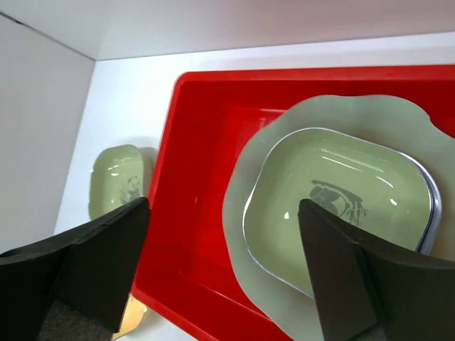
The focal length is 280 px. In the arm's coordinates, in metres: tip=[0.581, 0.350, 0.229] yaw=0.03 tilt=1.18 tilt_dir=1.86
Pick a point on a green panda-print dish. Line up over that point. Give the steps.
Green panda-print dish: pixel (364, 181)
Going straight down, the gripper lands at: (324, 220)
Offset right in the picture ≈ 0.049 m
Offset up in the picture ≈ 0.034 m
Picture right, in the arm's axes = (cos(yaw), sin(yaw)) = (cos(0.03), sin(0.03)) = (1.000, 0.030)
Picture up, in the arm's axes = (-sin(yaw), cos(yaw)) = (-0.030, 1.000)
Move = offset right × picture right + offset up × picture up = 0.049 × (1.000, 0.030) + 0.034 × (-0.030, 1.000) = (0.048, 0.035) m
Goal = tip + move = (0.581, 0.350) + (0.048, 0.035) = (0.629, 0.385) m
Length of the move = √(0.048² + 0.035²) = 0.059 m
Already lined up (within 0.02 m)? 0.059 ≥ 0.02, so no
